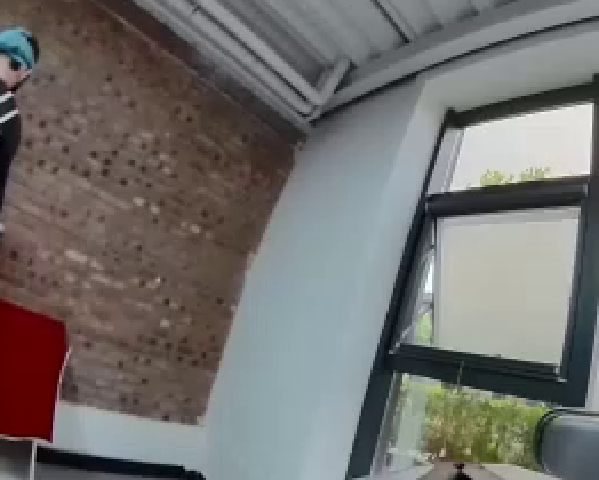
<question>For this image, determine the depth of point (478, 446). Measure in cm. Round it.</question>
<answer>107</answer>
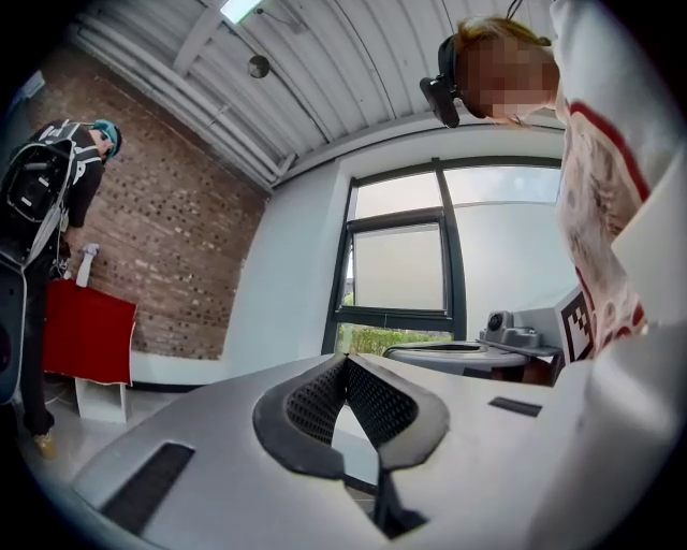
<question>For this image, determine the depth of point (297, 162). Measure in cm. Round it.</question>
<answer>179</answer>
